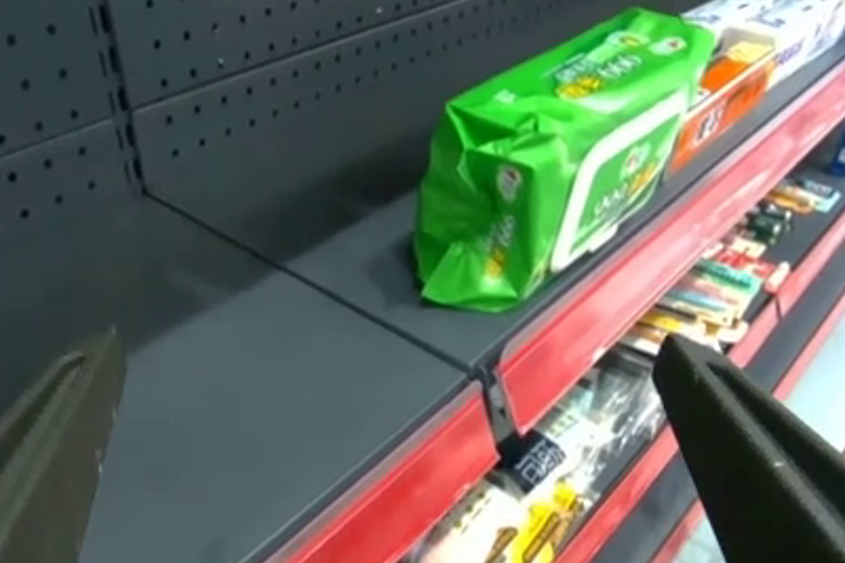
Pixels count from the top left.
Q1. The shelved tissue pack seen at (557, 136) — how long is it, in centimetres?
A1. 21.5 cm

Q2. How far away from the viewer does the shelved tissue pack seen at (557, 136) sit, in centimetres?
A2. 31.1 cm

